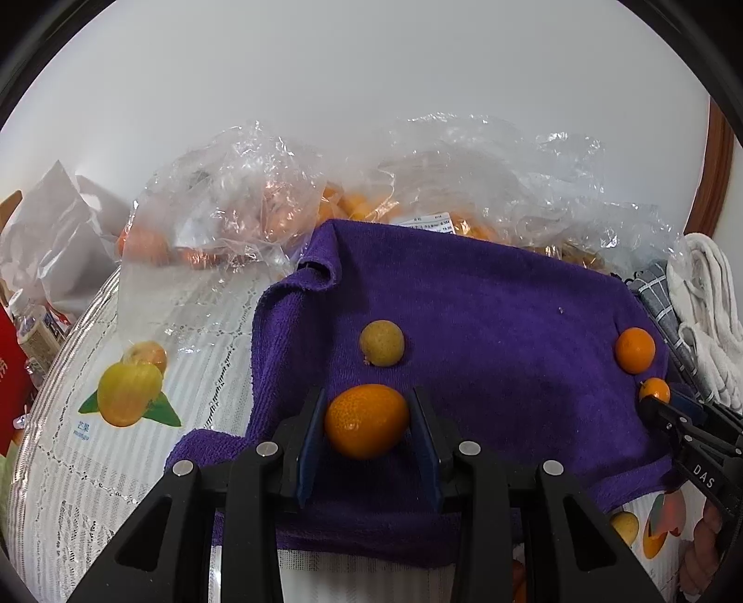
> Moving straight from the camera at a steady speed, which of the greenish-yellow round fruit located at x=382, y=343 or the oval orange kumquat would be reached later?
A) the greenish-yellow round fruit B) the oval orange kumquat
A
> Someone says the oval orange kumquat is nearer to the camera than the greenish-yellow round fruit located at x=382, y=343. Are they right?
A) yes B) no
A
